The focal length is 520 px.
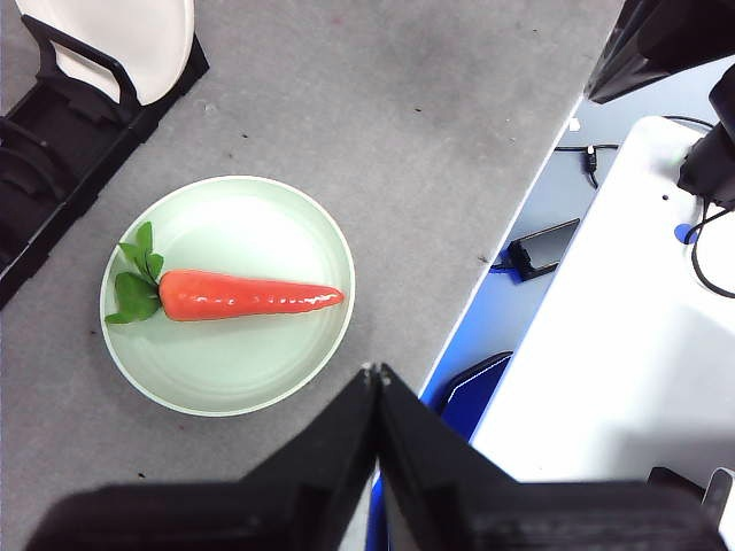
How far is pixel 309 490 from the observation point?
0.061 metres

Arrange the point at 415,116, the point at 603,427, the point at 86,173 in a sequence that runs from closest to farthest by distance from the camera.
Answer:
the point at 603,427, the point at 86,173, the point at 415,116

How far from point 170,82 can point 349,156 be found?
0.163 meters

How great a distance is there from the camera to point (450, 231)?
45.8 centimetres

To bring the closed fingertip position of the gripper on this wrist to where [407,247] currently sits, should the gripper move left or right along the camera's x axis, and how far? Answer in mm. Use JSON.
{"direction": "right", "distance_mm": 27}

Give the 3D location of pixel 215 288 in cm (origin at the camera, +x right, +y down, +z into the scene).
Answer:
(-12.3, 1.0, 39.8)

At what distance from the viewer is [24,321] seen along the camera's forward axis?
0.427m

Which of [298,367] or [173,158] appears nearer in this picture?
[298,367]

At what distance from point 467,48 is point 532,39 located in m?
0.066

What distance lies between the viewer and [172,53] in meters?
0.431

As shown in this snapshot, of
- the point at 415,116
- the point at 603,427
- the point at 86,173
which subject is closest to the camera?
the point at 603,427

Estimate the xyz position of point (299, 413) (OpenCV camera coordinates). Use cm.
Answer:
(-6.0, 10.7, 40.4)

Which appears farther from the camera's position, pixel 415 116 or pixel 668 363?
pixel 415 116

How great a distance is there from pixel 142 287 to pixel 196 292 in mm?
55

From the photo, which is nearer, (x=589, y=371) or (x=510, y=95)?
(x=589, y=371)

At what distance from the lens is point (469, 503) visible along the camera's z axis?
54 mm

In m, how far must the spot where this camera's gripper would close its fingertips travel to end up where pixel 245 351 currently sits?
0.300

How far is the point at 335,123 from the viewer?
0.491 m

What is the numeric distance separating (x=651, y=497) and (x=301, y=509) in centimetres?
3.7

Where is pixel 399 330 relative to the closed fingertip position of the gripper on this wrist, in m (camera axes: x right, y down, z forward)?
(0.019, 0.017, 0.295)

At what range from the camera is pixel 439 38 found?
1.723 feet

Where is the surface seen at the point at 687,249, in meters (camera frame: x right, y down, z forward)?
(0.269, -0.023, 0.454)

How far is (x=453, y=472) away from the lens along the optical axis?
80 millimetres

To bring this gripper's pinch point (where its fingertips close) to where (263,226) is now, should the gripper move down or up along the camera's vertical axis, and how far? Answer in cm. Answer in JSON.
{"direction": "up", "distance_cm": 7.0}

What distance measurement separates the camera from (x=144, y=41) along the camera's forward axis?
1.447ft

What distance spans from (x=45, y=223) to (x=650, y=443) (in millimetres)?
513

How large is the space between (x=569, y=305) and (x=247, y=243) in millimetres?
280
